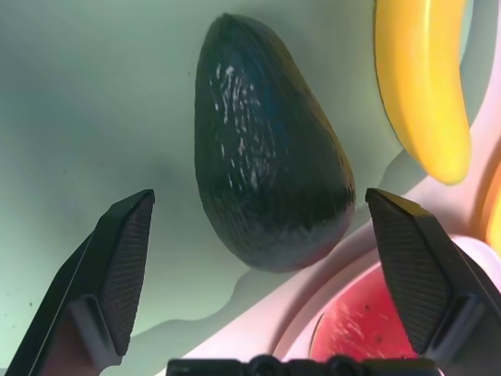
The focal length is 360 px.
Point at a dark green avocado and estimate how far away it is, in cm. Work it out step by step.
Position in the image: (276, 184)
Opposite edges: (196, 175), (322, 112)
Size in pixels = sqrt((322 - 196)**2 + (175 - 112)**2) = 141 px
Actual size ~ 4.8 cm
Depth = focal length * actual size / size in pixels = 360 * 4.8 / 141 = 12.3 cm
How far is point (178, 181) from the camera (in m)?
0.158
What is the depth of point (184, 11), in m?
0.139
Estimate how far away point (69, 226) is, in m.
0.146
